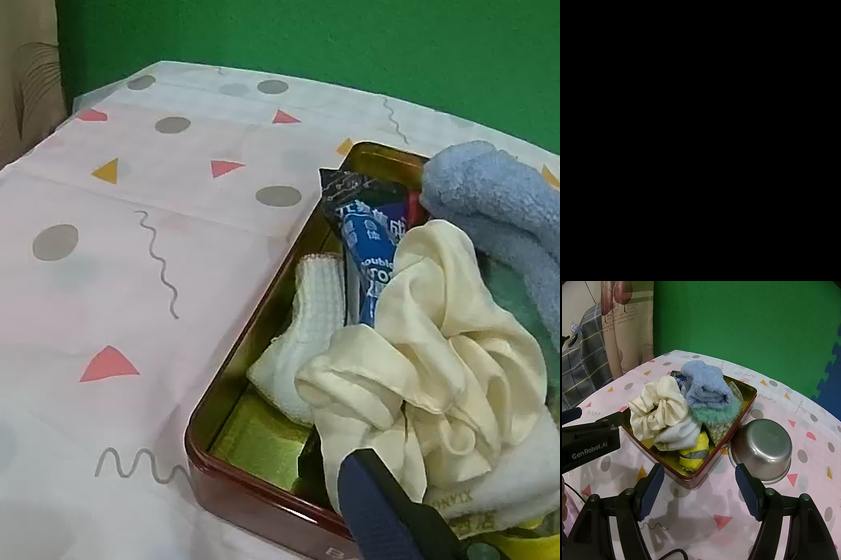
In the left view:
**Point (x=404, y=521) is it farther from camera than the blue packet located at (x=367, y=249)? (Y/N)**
N

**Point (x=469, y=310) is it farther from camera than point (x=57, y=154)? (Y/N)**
N

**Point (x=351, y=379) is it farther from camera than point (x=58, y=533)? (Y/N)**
N

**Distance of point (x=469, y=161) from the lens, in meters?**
0.19

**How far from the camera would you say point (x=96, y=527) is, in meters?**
0.17

